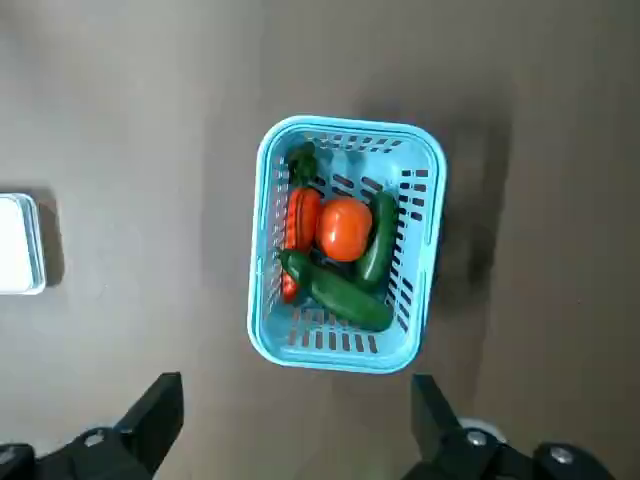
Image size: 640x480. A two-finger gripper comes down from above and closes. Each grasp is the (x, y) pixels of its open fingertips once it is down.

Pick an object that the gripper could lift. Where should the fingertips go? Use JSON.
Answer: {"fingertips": [[249, 172], [283, 194]]}

